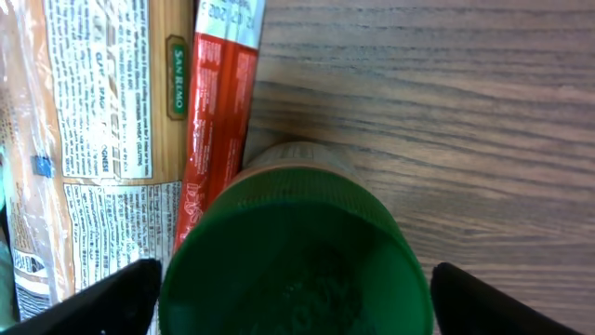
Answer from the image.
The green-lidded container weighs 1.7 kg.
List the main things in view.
Green-lidded container, red package, labelled packaging, wood-grain surface, gripper fingers

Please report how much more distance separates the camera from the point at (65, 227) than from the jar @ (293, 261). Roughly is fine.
Approx. 5 cm.

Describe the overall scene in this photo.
A container with a green lid fills the lower middle of the view, between two dark gripper fingers at the bottom edge. To its left, on a wood-grain surface, are a narrow red package and clear and brown packaging with printed white labels. The right side of the surface is bare.

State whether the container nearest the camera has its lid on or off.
The container has its lid on.

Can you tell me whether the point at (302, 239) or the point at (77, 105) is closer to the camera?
The point at (302, 239).

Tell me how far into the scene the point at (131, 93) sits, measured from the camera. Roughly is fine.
Approx. 11 cm.

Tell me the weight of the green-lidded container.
The green-lidded container weighs 1.7 kg.

